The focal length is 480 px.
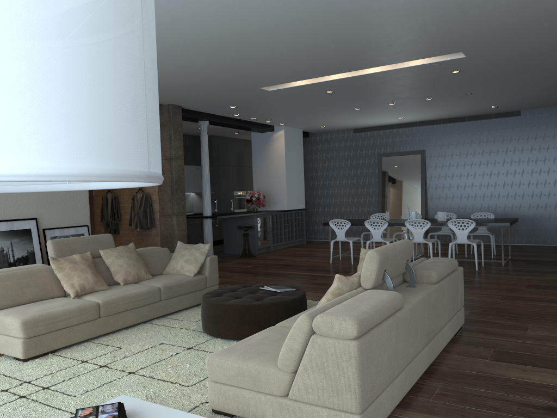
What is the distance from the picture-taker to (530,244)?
1071 cm

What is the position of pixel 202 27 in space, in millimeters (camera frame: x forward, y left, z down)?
(4746, 747, -1785)

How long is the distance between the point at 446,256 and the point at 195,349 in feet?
21.8

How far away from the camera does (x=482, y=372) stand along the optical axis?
3470mm

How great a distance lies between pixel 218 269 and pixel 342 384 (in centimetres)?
652

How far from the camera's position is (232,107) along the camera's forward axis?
356 inches

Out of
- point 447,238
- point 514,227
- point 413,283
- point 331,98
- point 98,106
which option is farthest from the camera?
point 447,238

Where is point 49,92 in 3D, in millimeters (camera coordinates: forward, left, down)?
(630, 299, -152)

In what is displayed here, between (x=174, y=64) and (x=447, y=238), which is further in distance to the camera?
(x=447, y=238)

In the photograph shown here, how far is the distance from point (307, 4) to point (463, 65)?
3256 millimetres

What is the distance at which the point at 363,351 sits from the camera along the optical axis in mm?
2434

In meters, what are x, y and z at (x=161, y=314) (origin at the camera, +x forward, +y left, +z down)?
(5.27, 1.28, 1.16)

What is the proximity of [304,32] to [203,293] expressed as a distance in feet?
10.5

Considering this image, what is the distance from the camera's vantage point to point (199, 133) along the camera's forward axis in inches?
498

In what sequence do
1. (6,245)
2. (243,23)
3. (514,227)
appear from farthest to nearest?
(514,227), (6,245), (243,23)

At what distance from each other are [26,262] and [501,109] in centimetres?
955

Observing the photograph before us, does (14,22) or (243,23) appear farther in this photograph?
(243,23)

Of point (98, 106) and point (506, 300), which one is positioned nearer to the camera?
point (98, 106)

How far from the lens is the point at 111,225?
9.49 meters

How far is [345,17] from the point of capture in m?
4.61

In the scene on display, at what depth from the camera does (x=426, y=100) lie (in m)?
9.15

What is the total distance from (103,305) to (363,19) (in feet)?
12.2

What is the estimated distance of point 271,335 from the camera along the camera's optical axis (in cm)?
321
